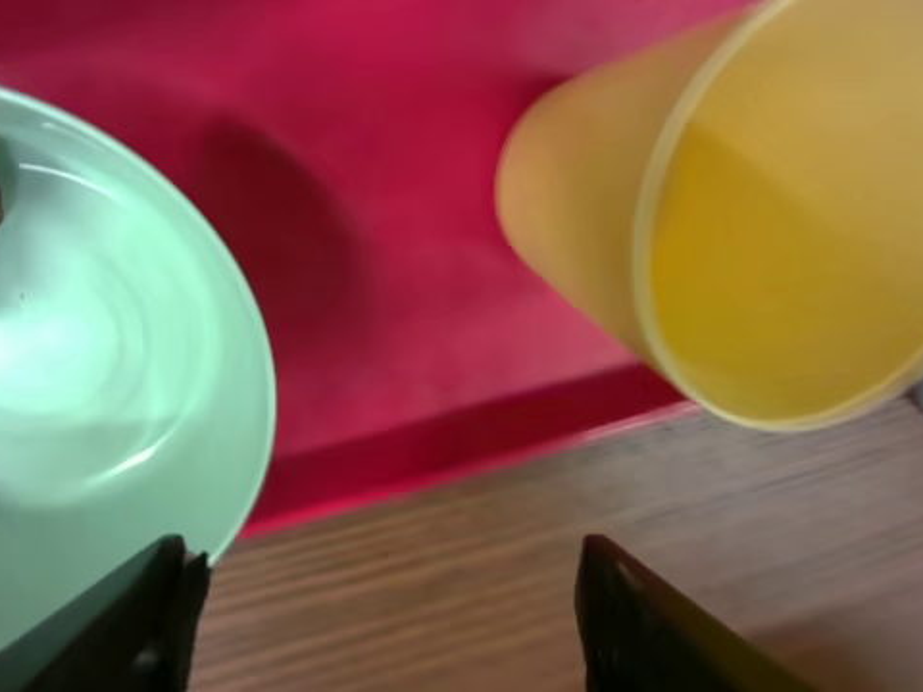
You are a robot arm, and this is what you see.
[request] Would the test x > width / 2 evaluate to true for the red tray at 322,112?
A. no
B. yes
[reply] A
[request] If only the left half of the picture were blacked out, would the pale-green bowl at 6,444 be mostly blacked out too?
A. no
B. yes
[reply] B
